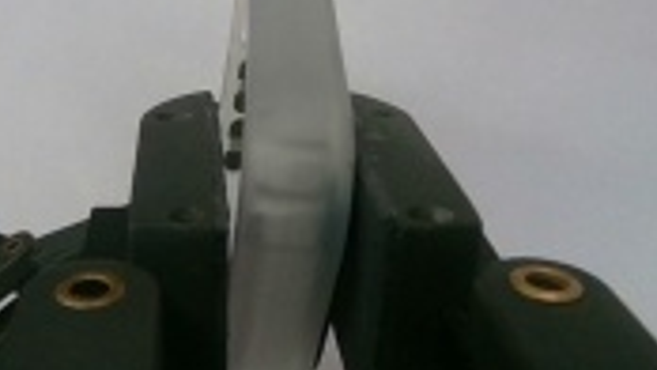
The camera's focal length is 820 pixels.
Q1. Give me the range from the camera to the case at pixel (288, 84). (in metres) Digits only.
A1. 0.096

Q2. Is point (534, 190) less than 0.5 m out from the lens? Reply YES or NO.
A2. YES

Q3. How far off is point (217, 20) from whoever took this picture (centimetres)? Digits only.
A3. 30.6

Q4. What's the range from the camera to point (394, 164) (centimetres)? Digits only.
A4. 9.2

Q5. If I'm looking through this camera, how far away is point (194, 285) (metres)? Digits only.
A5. 0.078

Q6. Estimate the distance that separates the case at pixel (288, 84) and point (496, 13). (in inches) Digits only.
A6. 6.6

